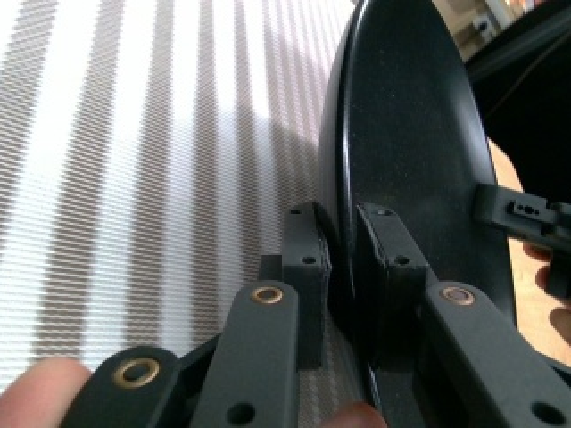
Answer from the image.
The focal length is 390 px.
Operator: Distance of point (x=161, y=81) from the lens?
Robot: 16.4 centimetres
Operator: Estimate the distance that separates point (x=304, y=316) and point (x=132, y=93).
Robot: 11.8 centimetres
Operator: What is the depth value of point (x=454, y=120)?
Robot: 23.4 centimetres
